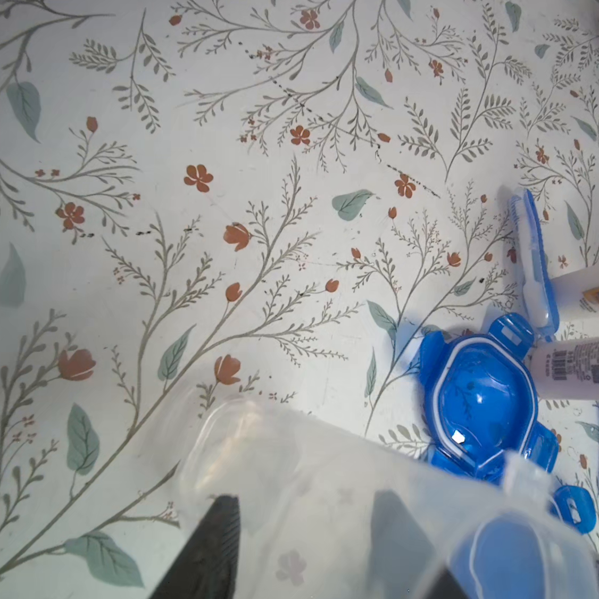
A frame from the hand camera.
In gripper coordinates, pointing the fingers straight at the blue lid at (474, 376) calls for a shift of 10.2 centimetres to the right and 5.2 centimetres down.
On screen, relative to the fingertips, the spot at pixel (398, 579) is lower.
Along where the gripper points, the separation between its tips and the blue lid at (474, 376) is 12.6 centimetres.
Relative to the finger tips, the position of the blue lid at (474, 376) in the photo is higher.
